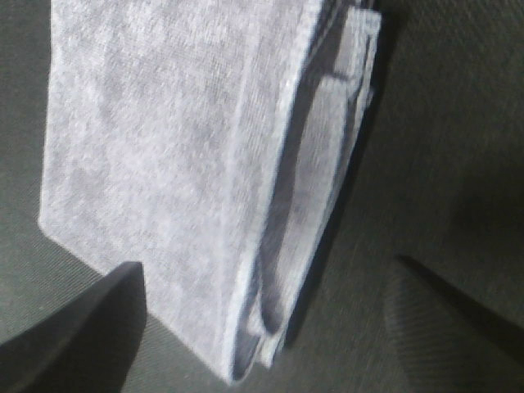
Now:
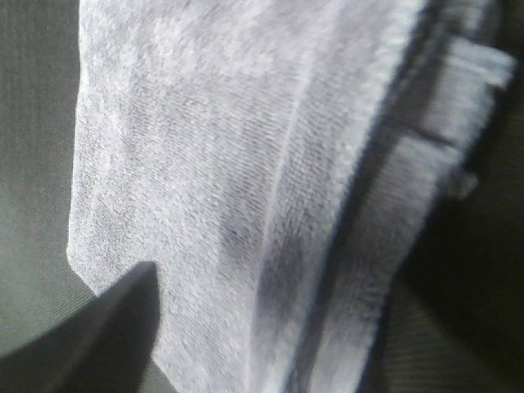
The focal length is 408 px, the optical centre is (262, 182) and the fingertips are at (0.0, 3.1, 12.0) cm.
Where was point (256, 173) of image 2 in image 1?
[216, 120]
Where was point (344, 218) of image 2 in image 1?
[288, 134]
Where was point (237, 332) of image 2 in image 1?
[205, 249]
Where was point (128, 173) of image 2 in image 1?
[104, 136]
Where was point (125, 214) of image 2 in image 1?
[101, 172]
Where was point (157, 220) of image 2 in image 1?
[132, 172]
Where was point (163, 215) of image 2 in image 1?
[137, 167]
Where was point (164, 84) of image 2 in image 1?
[137, 56]
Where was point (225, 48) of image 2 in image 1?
[189, 23]
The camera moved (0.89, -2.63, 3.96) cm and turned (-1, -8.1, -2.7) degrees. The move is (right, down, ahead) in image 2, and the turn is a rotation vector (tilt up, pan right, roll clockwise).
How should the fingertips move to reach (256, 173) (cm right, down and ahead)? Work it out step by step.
In image 1: (216, 120)
Lens distortion: small
Without the rotation = (216, 120) rotated by (1, 8.1, 2.7) degrees = (277, 112)
Shift in y = 112 - 173 = -61 px
Pixels from centre = 112 - 182 = -70 px
Depth = (focal length × move down - pixels from centre × move ahead) / shift = (408 × (-2.63) - (-70) × 3.96) / (-61) = (-1073.04 - (-277.2)) / (-61) = -795.84 / (-61) = 13.0 cm
Right of the camera = (x - centre x) × depth / focal length = (256 - 262) × 13.0 / 408 = -0.2 cm
Down from the camera = (y - centre y) × depth / focal length = (173 - 182) × 13.0 / 408 = -0.3 cm
From the fingertips = (right, down, depth) - fingertips = (-0.2, -0.3, 13.0) - (0.0, 3.1, 12.0) = (-0.2, -3.4, 1.0) cm
Between the fingers? no
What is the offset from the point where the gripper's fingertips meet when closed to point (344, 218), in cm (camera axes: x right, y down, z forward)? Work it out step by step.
In image 1: (288, 134)
Lens distortion: small
Without the rotation = (288, 134) rotated by (1, 8.1, 2.7) degrees = (349, 128)
Shift in y = 128 - 218 = -90 px
Pixels from centre = 128 - 182 = -54 px
Depth = (focal length × move down - pixels from centre × move ahead) / shift = (408 × (-2.63) - (-54) × 3.96) / (-90) = (-1073.04 - (-213.84)) / (-90) = -859.2 / (-90) = 9.5 cm
Right of the camera = (x - centre x) × depth / focal length = (344 - 262) × 9.5 / 408 = 1.9 cm
Down from the camera = (y - centre y) × depth / focal length = (218 - 182) × 9.5 / 408 = 0.8 cm
From the fingertips = (right, down, depth) - fingertips = (1.9, 0.8, 9.5) - (0.0, 3.1, 12.0) = (1.9, -2.3, -2.5) cm
Between the fingers? no
